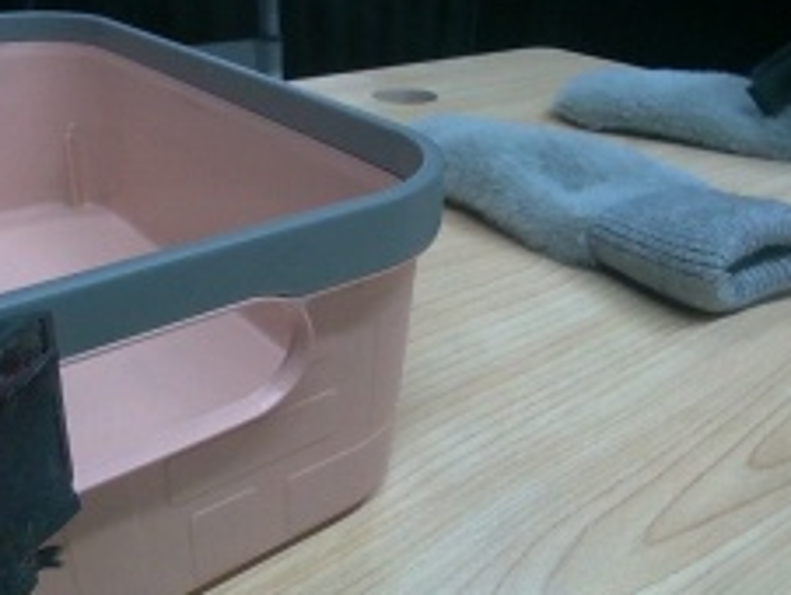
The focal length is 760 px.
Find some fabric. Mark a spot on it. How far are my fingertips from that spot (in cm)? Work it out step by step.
Where the fingertips would meet: at (432, 369), depth: about 11.4 cm
Fabric: at (691, 106), depth: about 48.1 cm
Ahead = object depth - fingertip depth = 48.1 - 11.4 = 36.7 cm
Right of the fingertips: about 19.6 cm
Down from the fingertips: about -14.3 cm
Straight-line distance = sqrt(ahead^2 + right^2 + down^2) = sqrt(36.7^2 + 19.6^2 + (-14.3)^2) = 44.0 cm
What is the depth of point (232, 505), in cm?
16.7
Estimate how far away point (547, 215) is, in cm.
33.2
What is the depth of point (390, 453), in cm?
20.6
